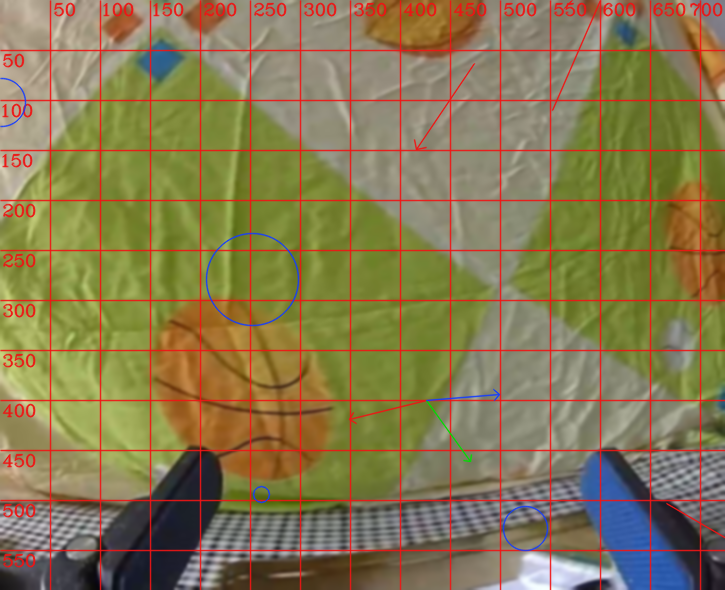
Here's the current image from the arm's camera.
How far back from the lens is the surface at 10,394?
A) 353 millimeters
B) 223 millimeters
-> A
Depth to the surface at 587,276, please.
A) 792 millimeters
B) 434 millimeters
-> B
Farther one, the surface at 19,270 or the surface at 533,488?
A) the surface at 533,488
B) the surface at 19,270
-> A
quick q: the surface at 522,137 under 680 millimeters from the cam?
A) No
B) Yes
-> B
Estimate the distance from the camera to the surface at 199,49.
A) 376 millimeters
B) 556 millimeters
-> A
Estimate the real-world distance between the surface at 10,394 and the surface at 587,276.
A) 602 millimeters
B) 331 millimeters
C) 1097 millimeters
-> A
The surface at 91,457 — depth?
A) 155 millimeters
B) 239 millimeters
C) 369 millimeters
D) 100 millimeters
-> C
